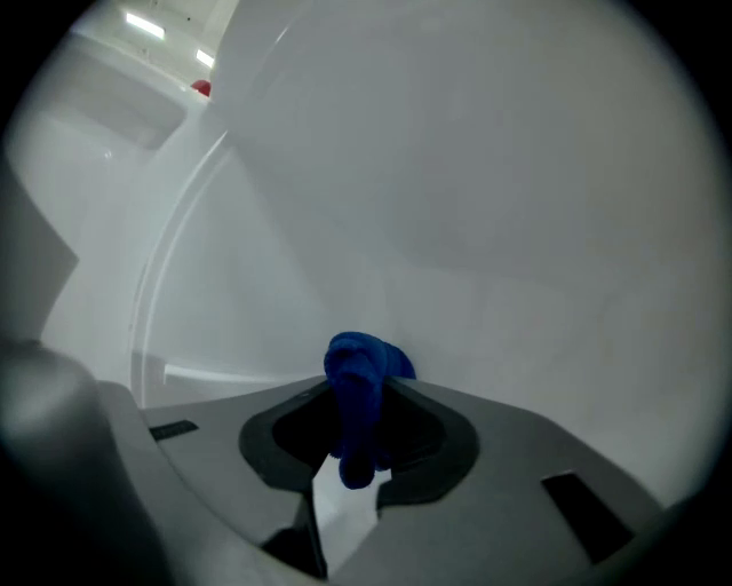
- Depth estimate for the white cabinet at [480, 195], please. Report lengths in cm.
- 11.5 centimeters
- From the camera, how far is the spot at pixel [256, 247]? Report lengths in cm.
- 10.1 centimeters
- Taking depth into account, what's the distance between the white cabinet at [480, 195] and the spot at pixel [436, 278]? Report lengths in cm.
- 8.0 centimeters
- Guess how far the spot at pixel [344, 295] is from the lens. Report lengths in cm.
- 14.6 centimeters
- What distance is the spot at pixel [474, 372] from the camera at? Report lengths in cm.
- 10.0 centimeters
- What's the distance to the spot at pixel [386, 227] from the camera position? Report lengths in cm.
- 14.2 centimeters
